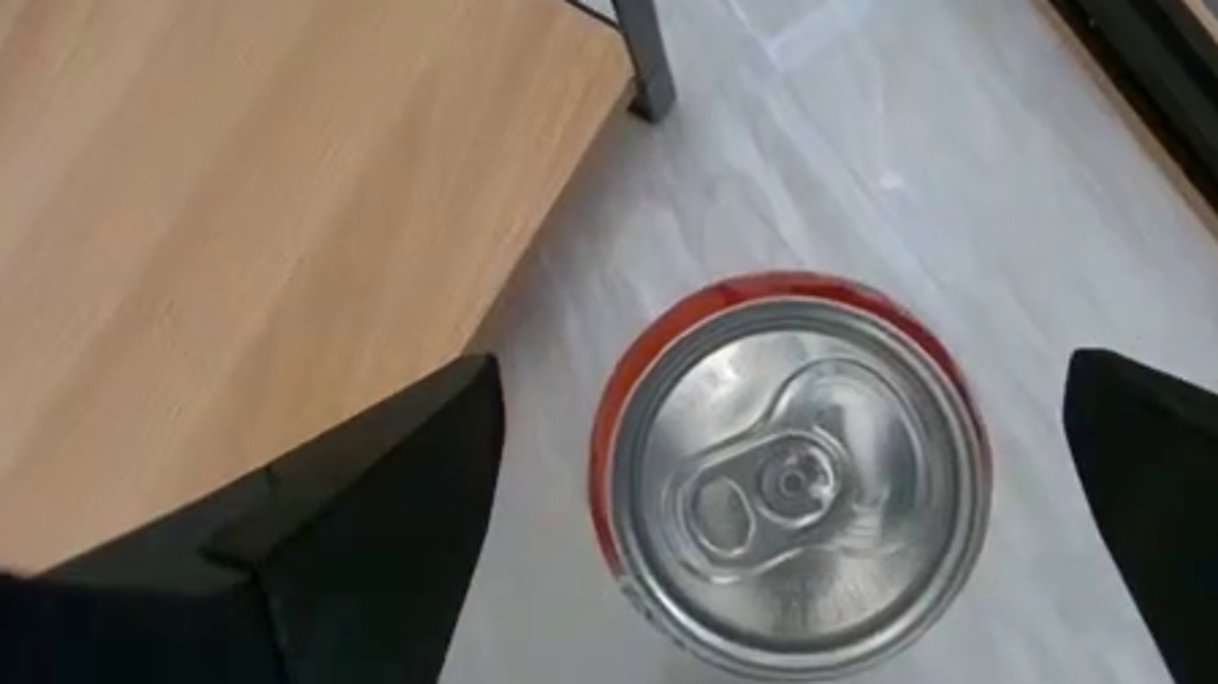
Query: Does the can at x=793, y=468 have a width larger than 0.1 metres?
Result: no
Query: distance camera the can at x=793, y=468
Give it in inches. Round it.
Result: The depth is 5 inches.
